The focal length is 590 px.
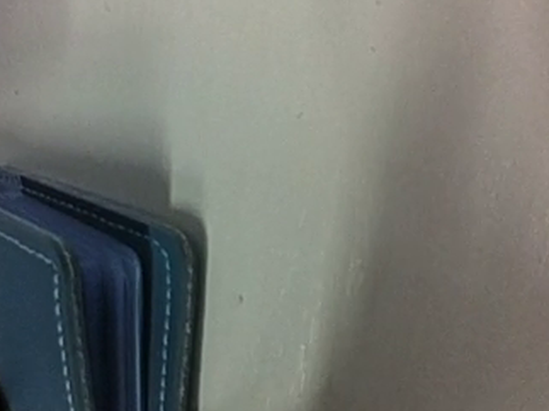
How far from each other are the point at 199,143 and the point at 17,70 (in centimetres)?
6.3

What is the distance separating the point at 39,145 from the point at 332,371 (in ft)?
0.279

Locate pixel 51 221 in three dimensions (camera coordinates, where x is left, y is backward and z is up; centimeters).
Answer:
(4.3, -10.7, -0.3)

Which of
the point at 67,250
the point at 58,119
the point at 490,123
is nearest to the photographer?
the point at 490,123

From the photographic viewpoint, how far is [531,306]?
0.069 m

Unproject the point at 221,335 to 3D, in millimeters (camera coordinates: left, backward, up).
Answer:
(9, -102, -23)

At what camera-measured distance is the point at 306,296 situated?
0.090m

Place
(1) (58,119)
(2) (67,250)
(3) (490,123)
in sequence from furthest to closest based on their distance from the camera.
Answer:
1. (1) (58,119)
2. (2) (67,250)
3. (3) (490,123)

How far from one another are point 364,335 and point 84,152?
0.070 metres

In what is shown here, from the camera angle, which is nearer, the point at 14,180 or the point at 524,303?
the point at 524,303

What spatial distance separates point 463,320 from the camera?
0.075m

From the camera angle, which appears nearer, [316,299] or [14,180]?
[316,299]

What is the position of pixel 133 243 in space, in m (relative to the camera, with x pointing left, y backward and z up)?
(0.024, -0.098, -0.006)

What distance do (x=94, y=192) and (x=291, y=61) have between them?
0.054m

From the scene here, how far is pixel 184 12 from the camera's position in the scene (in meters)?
0.096

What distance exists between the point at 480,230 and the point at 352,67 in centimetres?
2.8

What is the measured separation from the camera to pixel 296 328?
9.2 cm

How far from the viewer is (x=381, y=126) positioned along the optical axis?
0.256 feet

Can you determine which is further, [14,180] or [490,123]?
[14,180]

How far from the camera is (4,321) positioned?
11.3 centimetres

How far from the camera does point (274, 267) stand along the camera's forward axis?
93 millimetres

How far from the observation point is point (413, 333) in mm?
80
